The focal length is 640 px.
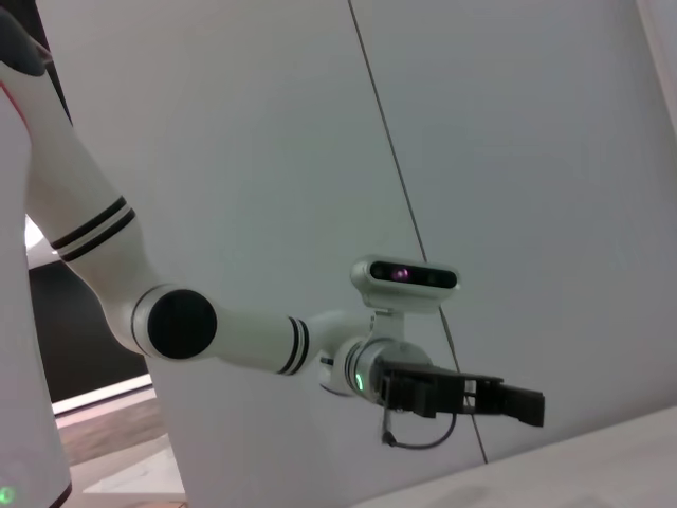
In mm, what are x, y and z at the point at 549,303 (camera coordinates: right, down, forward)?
(266, 62, 841)

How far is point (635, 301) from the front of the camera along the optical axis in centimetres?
85.0

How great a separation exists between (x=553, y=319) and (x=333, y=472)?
34.7 cm

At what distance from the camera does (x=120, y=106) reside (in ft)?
2.578

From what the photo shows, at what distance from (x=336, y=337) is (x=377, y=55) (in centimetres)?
37.5

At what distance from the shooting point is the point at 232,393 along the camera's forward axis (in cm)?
80.7

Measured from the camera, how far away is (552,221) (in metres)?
0.836

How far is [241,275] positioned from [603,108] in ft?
1.676

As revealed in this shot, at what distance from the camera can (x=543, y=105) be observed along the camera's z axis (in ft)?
2.711

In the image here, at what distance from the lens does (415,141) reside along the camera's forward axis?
2.673ft

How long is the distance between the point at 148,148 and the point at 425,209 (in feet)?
1.158

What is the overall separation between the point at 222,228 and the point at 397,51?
311 mm

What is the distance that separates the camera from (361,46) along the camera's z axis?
2.633 ft

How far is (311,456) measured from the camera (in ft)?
2.682

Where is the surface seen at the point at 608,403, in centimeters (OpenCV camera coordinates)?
(34.7, 19.5, 85.3)

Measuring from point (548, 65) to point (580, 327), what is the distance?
342 millimetres

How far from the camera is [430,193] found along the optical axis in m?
0.819

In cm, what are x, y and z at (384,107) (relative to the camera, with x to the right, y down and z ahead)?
(4.9, -18.7, 81.0)
